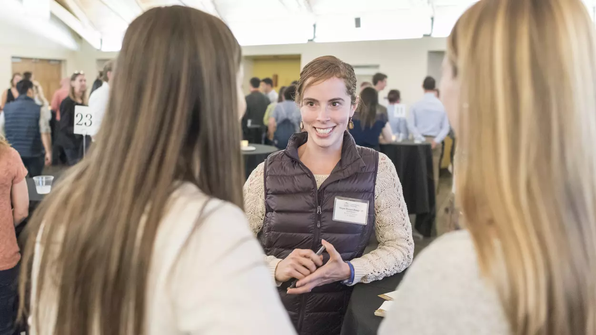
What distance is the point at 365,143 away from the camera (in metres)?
4.83

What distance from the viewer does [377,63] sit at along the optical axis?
9.67m

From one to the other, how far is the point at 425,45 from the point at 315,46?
2345 mm

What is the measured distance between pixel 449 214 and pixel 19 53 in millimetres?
9346

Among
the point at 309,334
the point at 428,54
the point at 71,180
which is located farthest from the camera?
the point at 428,54

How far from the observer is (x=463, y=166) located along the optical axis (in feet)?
2.35

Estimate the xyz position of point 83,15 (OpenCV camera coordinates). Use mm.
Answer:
(-4732, -3346, 10297)

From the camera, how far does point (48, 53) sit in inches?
424

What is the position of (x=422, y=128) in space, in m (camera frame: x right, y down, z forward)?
(1.63, -0.51, 6.09)

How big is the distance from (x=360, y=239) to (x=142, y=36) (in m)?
1.13

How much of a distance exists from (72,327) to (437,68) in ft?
32.2

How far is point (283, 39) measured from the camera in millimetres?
9906

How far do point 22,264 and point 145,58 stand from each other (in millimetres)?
453

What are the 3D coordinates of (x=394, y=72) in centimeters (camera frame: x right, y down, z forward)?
(198, -195, 957)

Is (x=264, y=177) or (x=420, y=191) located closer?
(x=264, y=177)

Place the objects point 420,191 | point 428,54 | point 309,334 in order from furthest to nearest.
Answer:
point 428,54
point 420,191
point 309,334

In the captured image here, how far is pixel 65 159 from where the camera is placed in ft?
17.5

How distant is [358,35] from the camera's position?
366 inches

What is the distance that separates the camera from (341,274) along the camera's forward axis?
4.99 ft

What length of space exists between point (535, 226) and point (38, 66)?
12.1 meters

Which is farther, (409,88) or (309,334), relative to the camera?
(409,88)

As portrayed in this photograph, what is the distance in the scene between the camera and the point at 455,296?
656mm

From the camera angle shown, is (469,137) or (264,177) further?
(264,177)
